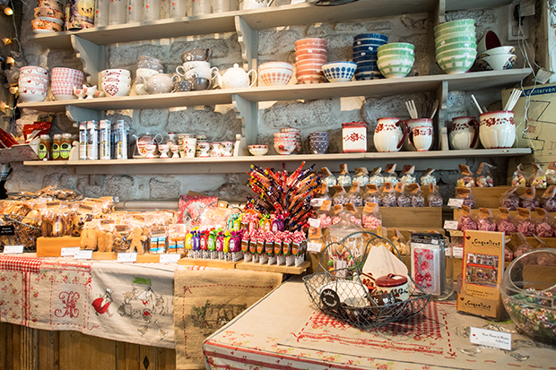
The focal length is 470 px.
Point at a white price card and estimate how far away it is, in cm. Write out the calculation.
Position in the image: (490, 339)
Edges: (469, 334), (510, 342)
Size in the image = √((510 - 469)² + (342 - 334)²) = 42 px
True size ≈ 10.2 cm
Distance = focal length × true size / size in the image = 470 × 10.2 / 42 = 114.1 cm
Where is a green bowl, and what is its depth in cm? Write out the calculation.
Position in the image: (454, 24)
Edges: (433, 29), (474, 21)
Size in the image = √((474 - 433)² + (29 - 21)²) = 42 px
True size ≈ 15.8 cm
Distance = focal length × true size / size in the image = 470 × 15.8 / 42 = 176.8 cm
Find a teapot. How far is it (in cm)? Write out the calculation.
Position in the image: (236, 78)
Edges: (218, 80), (256, 76)
Size in the image = √((256 - 218)² + (80 - 76)²) = 38 px
True size ≈ 16.2 cm
Distance = focal length × true size / size in the image = 470 × 16.2 / 38 = 200.4 cm
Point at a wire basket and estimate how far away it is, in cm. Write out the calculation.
Position in the image: (359, 294)
Edges: (303, 277), (421, 311)
Size in the image = √((421 - 303)² + (311 - 277)²) = 123 px
True size ≈ 33.2 cm
Distance = focal length × true size / size in the image = 470 × 33.2 / 123 = 126.9 cm
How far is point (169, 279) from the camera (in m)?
1.69
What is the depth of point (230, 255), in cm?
171.4
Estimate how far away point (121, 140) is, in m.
2.23
